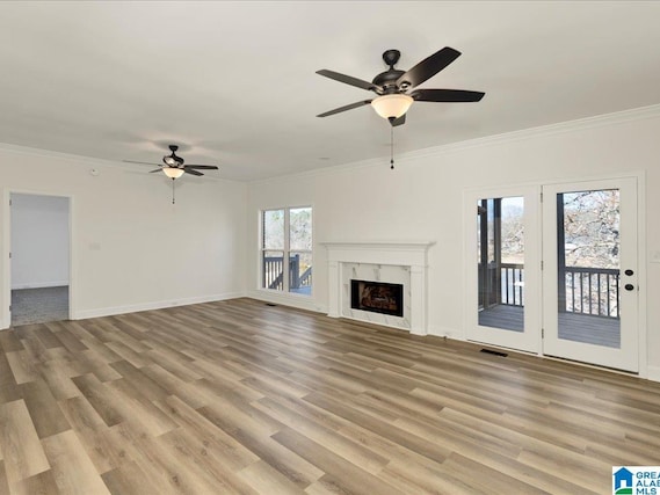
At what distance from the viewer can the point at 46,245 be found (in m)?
9.84

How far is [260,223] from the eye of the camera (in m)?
8.19

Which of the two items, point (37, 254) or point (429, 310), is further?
point (37, 254)

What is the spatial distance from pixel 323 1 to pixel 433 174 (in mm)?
3632

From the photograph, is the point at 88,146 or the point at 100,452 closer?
the point at 100,452

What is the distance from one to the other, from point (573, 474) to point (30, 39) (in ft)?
15.0

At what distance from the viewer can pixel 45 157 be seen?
552 cm

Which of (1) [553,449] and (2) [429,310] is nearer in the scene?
(1) [553,449]

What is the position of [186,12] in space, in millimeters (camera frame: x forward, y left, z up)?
(2119, 884, 1445)

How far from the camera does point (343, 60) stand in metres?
2.74

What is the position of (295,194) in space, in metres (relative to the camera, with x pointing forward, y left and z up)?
(7.31, 0.73, 1.11)

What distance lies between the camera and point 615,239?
13.0 ft

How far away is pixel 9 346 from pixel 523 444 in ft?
19.1

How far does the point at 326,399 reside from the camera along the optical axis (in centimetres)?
310

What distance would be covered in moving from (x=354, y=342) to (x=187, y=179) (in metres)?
5.00

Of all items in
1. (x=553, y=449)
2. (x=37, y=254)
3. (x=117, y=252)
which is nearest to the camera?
(x=553, y=449)

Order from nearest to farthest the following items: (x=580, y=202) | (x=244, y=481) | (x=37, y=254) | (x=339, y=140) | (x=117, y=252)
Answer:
(x=244, y=481), (x=580, y=202), (x=339, y=140), (x=117, y=252), (x=37, y=254)

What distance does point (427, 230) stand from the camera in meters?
5.39

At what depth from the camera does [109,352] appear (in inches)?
165

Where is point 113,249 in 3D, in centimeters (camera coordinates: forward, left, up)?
(629, 399, -4)

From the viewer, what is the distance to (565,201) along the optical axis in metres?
4.22

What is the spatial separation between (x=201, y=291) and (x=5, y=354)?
371 cm

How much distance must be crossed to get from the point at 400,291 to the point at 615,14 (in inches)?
163
